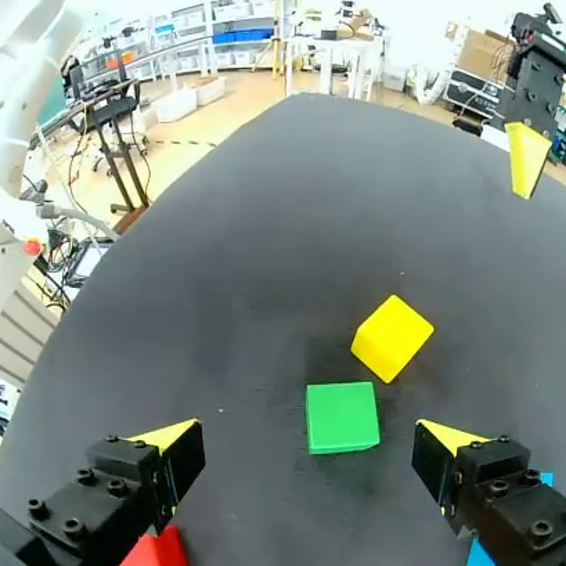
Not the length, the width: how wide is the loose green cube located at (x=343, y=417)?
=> Close to 30 millimetres.
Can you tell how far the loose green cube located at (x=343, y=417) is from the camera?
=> 120 millimetres from the camera.
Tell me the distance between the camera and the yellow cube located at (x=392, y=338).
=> Roughly 140 millimetres.
